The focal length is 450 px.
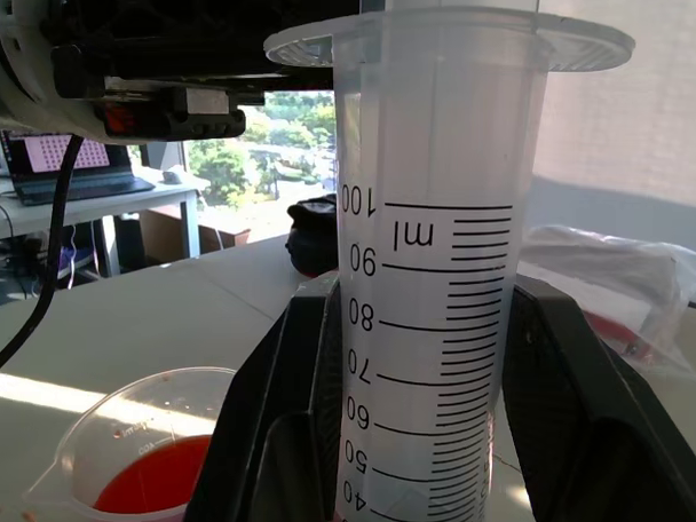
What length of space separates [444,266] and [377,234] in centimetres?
1.2

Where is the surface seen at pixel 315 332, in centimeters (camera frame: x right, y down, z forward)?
(-0.5, 1.1, 7.1)

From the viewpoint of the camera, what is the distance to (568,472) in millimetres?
61

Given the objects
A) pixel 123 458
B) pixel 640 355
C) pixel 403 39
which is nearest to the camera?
pixel 403 39

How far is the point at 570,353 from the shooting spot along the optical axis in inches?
2.49

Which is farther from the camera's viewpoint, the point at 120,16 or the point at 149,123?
the point at 149,123

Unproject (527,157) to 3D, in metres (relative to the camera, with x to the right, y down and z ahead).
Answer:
(0.030, -0.017, 0.074)

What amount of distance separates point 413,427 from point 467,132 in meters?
0.052

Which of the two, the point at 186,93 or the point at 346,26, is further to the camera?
the point at 186,93

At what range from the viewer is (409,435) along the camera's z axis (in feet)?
0.267

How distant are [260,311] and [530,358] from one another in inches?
18.79

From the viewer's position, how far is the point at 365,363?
0.082 metres

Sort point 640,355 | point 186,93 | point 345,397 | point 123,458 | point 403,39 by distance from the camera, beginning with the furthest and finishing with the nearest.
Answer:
point 640,355
point 123,458
point 186,93
point 345,397
point 403,39

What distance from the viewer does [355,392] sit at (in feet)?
0.279

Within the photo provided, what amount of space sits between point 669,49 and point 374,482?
2.543ft

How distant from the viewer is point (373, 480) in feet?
0.282

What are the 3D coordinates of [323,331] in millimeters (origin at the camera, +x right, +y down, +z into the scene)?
(-4, 11, 71)

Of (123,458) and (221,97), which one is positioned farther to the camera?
(123,458)

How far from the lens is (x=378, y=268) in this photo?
0.076 metres

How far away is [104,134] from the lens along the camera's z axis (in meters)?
0.159

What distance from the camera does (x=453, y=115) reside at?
0.067 m

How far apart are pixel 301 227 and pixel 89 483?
18.31 inches

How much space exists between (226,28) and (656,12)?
29.98 inches
